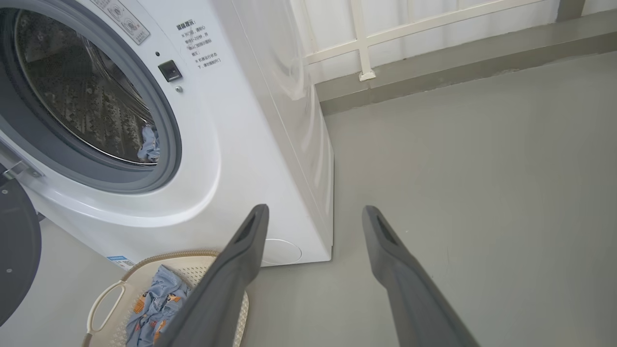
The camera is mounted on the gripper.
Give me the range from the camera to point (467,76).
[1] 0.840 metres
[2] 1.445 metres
[1]
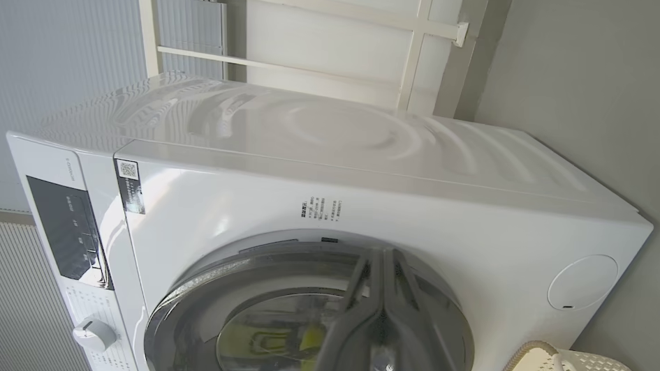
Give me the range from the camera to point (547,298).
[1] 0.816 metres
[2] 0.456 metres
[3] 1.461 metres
[2]
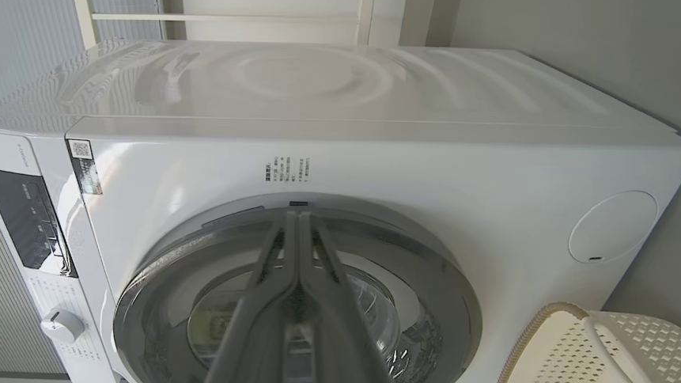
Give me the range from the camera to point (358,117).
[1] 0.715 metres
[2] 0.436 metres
[2]
